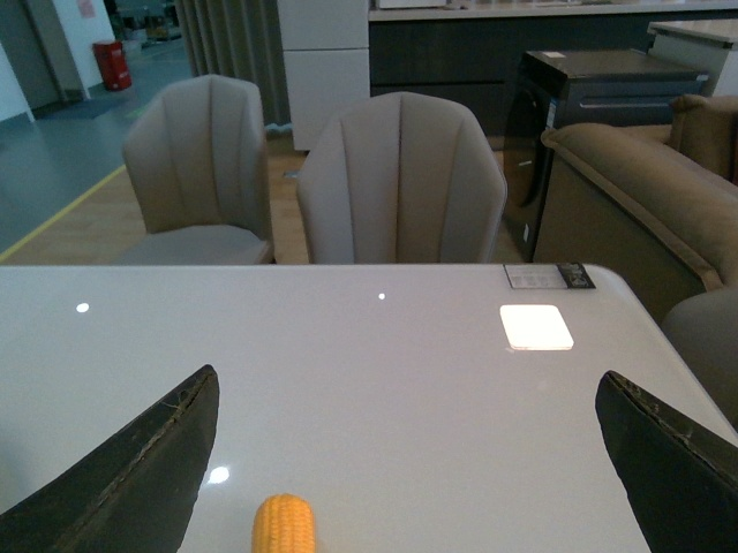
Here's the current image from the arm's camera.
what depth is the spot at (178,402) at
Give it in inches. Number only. 3.3
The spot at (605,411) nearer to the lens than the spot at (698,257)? Yes
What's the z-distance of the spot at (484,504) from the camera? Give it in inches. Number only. 17.5
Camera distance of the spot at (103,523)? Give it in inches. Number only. 2.5
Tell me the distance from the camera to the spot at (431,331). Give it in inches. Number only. 26.6
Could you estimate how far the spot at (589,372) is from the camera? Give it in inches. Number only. 23.6
